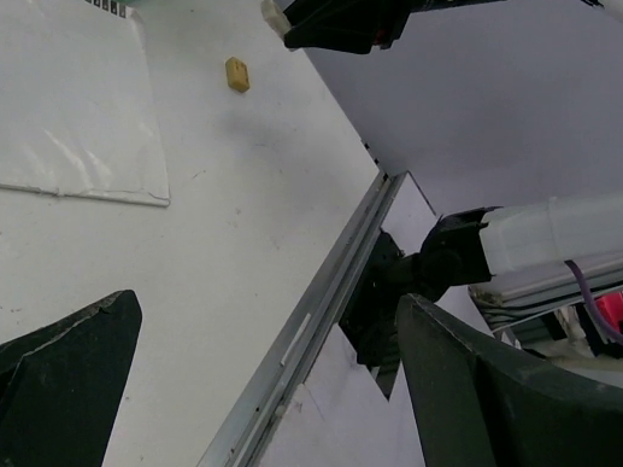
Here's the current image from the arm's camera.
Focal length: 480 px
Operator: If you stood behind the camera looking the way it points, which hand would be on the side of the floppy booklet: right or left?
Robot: left
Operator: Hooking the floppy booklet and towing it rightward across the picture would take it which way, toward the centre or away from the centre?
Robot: toward the centre
